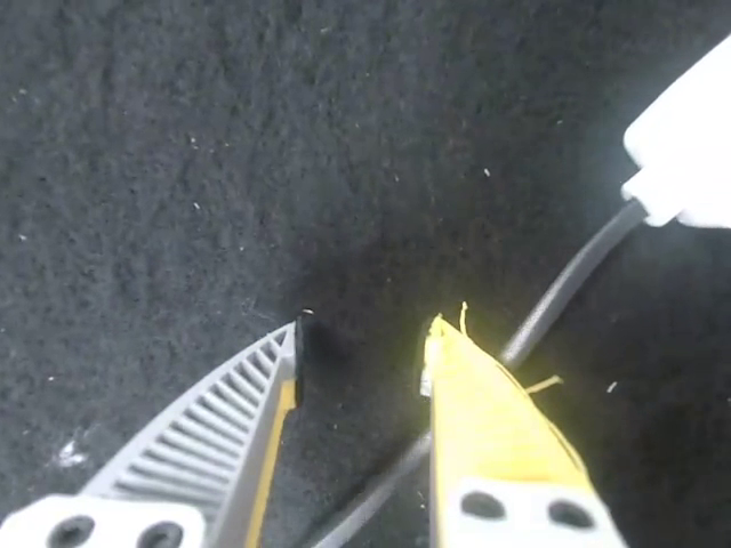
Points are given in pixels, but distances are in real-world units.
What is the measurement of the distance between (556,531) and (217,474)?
0.160ft

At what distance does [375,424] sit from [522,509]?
0.063m

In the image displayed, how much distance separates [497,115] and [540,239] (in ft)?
0.101

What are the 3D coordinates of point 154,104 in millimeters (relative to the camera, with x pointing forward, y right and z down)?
(118, -45, -37)

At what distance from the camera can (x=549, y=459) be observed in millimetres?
80

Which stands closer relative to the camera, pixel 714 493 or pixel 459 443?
pixel 459 443

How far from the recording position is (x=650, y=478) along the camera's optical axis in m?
0.133

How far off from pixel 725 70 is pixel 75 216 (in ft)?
0.476

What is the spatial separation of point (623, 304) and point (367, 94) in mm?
79

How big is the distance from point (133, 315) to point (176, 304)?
11mm

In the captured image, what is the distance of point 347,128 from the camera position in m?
0.119

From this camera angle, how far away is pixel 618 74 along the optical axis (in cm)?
11.8

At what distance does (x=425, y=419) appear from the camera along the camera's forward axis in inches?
5.14

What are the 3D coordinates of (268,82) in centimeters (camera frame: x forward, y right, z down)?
(11.8, -1.9, -4.1)

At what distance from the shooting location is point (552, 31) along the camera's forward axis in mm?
117

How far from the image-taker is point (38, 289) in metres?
0.124

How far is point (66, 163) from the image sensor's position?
12.0 cm

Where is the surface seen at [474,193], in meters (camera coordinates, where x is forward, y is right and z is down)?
(0.122, 0.029, -0.017)

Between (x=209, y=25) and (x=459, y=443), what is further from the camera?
(x=209, y=25)

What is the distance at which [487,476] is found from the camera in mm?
78
